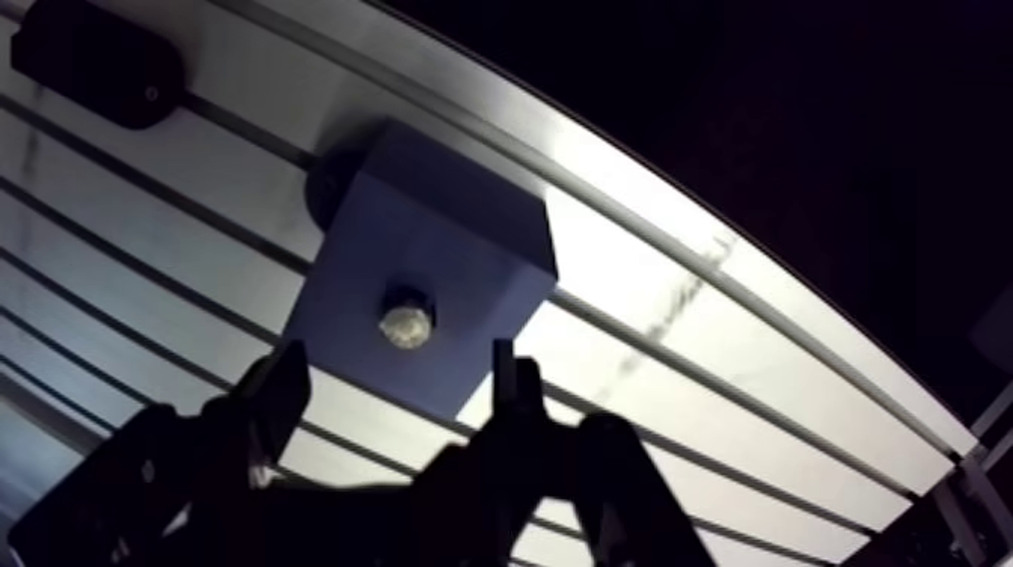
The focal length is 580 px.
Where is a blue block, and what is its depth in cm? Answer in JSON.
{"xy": [437, 231], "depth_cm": 18.1}
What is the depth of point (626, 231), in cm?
25.7
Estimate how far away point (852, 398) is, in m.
0.31
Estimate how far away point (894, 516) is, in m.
0.38
